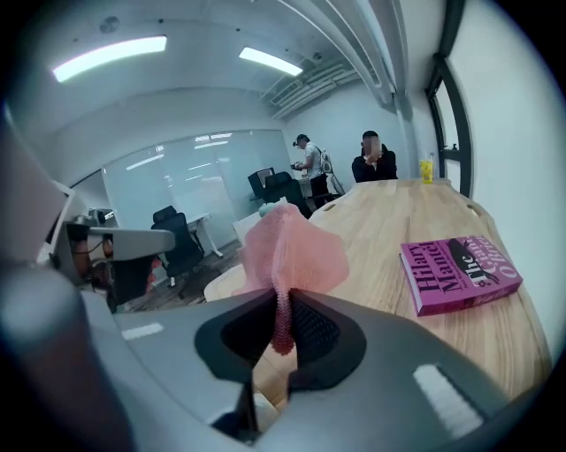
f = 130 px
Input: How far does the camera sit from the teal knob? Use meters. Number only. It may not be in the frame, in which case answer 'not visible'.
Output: not visible
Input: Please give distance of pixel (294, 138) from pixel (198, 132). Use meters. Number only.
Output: 2.65
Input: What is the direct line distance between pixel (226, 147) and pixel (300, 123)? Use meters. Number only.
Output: 2.22
